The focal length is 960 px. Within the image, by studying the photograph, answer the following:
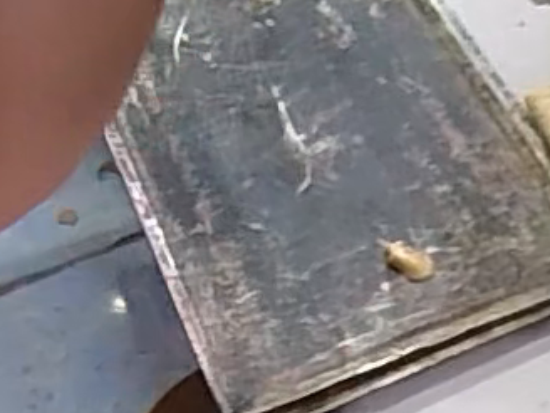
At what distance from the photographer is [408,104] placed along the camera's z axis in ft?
2.767

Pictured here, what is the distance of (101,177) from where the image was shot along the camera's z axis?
5.620 ft

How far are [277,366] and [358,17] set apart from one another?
0.358 meters

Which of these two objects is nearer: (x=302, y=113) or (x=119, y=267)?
(x=302, y=113)

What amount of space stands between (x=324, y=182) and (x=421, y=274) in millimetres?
110

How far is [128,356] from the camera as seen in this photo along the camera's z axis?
156.3 cm

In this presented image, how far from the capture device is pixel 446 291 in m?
0.749

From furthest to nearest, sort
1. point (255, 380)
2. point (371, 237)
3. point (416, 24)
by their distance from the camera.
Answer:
1. point (416, 24)
2. point (371, 237)
3. point (255, 380)

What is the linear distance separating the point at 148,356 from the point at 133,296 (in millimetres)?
108

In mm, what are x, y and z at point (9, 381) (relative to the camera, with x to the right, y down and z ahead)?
(-424, 279, 1525)

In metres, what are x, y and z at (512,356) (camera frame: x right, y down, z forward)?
(0.178, 0.113, 0.733)

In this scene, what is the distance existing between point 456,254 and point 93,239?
0.991 meters

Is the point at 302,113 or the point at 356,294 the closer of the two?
the point at 356,294

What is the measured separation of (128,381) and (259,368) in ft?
2.902

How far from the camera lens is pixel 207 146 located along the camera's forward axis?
2.640 ft

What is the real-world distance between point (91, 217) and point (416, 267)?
997 mm

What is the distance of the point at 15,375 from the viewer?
1532 millimetres

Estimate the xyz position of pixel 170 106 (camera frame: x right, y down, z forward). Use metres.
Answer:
(-0.090, -0.086, 0.821)

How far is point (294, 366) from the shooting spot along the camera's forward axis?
70.6cm

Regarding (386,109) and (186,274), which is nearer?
(186,274)

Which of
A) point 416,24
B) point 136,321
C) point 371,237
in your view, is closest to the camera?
point 371,237

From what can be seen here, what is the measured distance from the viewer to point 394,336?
72.3cm

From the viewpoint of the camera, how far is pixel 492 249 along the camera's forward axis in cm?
77.4
